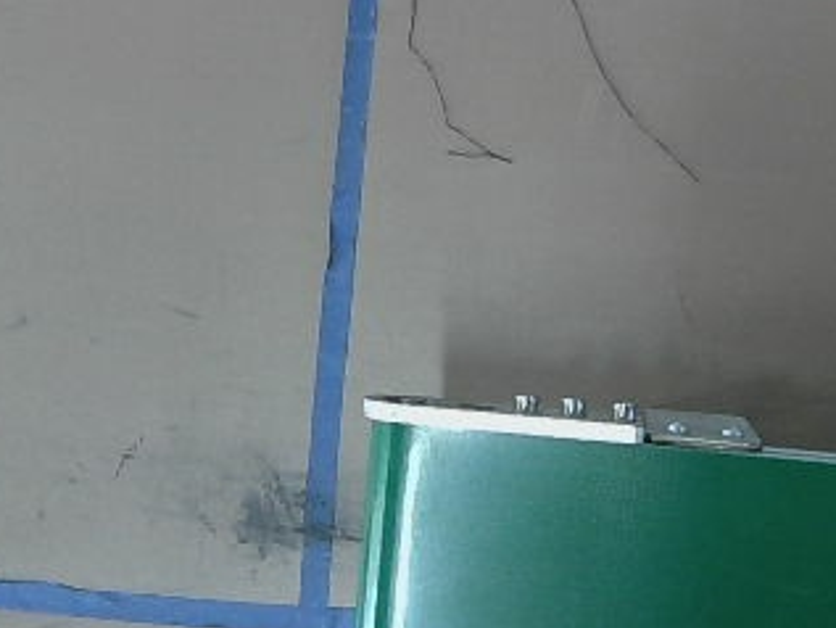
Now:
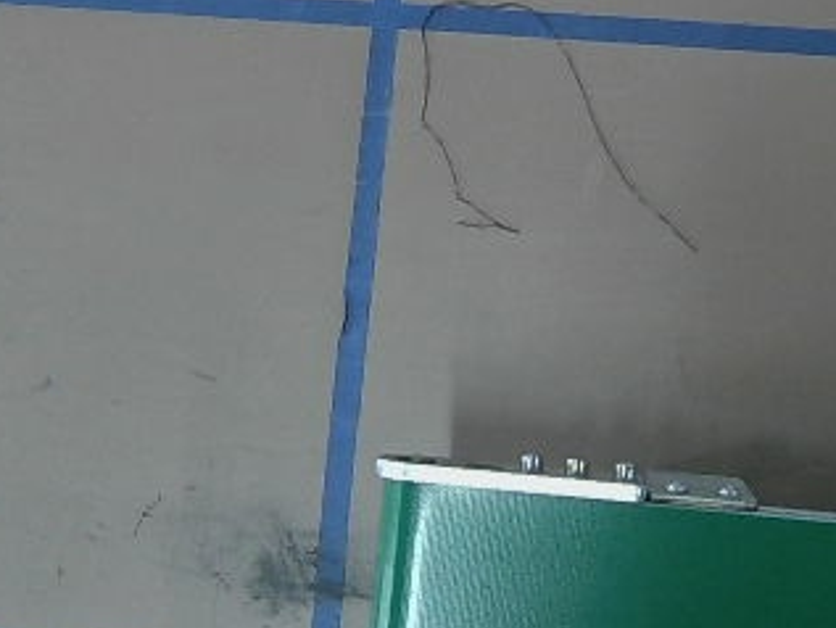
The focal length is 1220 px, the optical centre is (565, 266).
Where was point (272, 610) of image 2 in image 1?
[260, 554]
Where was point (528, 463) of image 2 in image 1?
[523, 403]
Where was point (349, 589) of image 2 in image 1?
[338, 532]
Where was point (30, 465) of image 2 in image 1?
[6, 406]
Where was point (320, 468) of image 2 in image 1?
[307, 408]
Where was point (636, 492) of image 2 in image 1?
[636, 433]
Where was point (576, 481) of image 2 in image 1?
[573, 422]
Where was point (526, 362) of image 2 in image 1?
[520, 298]
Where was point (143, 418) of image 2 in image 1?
[123, 357]
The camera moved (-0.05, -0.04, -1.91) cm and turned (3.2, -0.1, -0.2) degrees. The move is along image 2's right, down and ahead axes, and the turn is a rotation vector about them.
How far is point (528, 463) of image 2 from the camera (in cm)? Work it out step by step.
Match in image 1: (523, 403)
Lens distortion: small
Corrected for the turn = (523, 403) rotated by (-3.2, 0.1, 0.2) degrees = (524, 472)
Disparity in y = 472 - 463 = 9 px, too small to triangulate
Depth by eye ≈ 37.9 cm
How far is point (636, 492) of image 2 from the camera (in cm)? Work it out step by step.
Match in image 1: (636, 433)
Lens distortion: small
Corrected for the turn = (636, 433) rotated by (-3.2, 0.1, 0.2) degrees = (638, 503)
Disparity in y = 503 - 492 = 11 px
Pixels from centre = 503 - 266 = 237 px
Depth = (focal length * move down - pixels from centre * move ahead) / disparity = (1220 * (-0.04) - 237 * (-1.91)) / 11 = (-48.8 - (-452.67)) / 11 = 403.87 / 11 = 36.7 cm
